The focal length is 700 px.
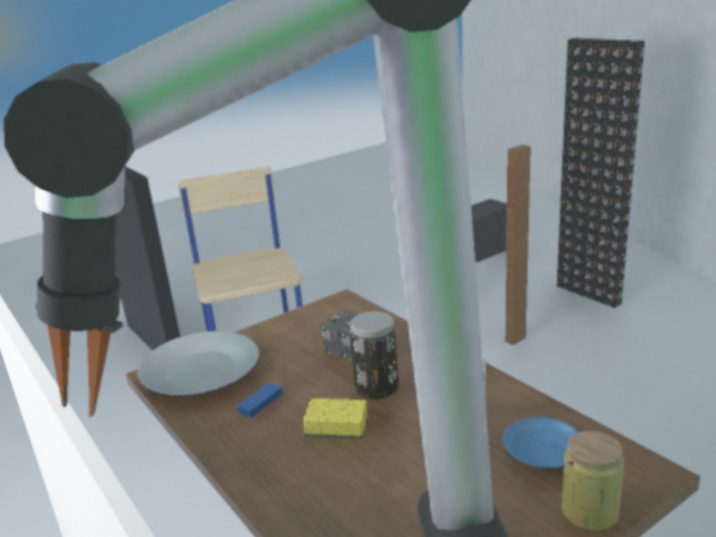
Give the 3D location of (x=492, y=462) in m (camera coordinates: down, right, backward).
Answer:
(0.310, 0.215, -1.120)

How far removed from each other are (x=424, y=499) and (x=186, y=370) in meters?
0.72

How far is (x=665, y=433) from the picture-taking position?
258.0 cm

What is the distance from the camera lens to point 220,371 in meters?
1.43

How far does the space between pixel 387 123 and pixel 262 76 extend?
0.12 metres

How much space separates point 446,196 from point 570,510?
22.45 inches

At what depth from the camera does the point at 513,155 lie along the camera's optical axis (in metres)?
2.87

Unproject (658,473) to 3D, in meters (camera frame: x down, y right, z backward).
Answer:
(0.311, 0.456, -1.072)

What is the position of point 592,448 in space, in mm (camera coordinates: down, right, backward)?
(243, 318, -954)

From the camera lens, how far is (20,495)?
2521 millimetres

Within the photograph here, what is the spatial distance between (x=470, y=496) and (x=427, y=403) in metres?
0.13

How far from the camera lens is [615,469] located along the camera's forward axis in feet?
3.08

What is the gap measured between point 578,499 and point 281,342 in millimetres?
749

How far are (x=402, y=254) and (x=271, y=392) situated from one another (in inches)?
27.93

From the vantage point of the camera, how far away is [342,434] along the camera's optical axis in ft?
3.94

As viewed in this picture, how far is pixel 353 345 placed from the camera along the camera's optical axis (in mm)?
1274

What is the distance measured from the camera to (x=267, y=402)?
130.8 centimetres

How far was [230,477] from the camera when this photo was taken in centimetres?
113.3
